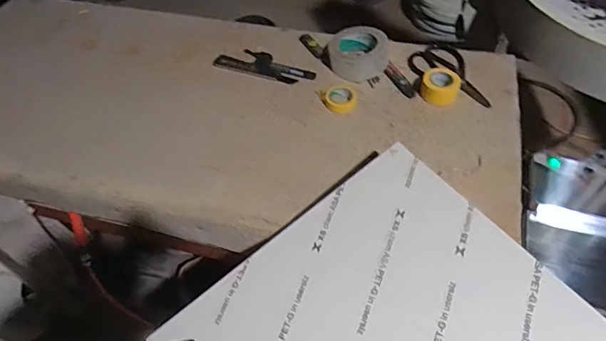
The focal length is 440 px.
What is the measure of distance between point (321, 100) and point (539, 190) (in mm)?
691

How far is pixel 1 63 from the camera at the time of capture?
90.8cm

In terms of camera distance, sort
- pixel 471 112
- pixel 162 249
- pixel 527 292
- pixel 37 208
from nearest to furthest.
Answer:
pixel 527 292 → pixel 471 112 → pixel 37 208 → pixel 162 249

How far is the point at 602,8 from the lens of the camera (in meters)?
0.95

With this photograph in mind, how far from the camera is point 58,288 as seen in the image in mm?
1308

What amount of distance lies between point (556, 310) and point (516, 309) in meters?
0.04

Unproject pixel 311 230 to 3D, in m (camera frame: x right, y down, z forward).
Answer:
(0.011, 0.084, 0.611)

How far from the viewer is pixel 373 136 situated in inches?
29.97

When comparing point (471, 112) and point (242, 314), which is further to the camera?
point (471, 112)

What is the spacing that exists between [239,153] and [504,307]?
1.520 feet

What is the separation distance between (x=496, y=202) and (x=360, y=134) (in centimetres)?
24.4

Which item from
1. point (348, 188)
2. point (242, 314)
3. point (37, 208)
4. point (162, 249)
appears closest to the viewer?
point (242, 314)

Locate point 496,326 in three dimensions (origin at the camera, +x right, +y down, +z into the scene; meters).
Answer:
(0.224, 0.181, 0.509)

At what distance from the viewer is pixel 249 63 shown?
0.90 metres

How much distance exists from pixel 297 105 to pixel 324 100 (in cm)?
5.0

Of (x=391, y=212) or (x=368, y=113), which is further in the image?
(x=368, y=113)

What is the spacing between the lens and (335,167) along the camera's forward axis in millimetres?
727

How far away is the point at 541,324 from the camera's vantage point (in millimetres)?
501

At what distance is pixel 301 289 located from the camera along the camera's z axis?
0.57 metres

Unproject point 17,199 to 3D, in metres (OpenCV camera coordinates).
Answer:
(-0.569, 0.058, 0.875)

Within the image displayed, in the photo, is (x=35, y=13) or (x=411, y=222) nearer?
(x=411, y=222)

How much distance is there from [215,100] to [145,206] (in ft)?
0.87

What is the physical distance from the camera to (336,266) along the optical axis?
1.908 ft
